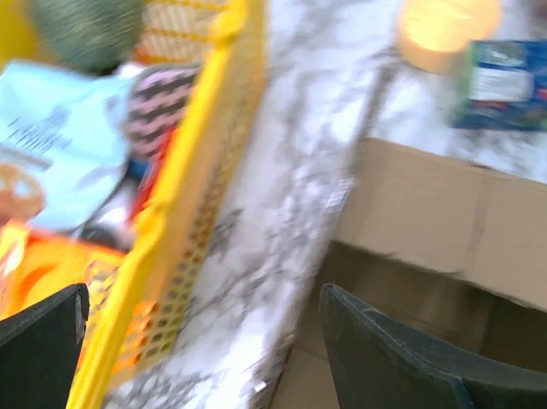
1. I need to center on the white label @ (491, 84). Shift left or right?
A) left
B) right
B)
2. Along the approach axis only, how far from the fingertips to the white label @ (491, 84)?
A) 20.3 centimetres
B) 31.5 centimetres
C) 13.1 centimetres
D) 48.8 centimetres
B)
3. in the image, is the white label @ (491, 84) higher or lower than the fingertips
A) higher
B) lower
A)
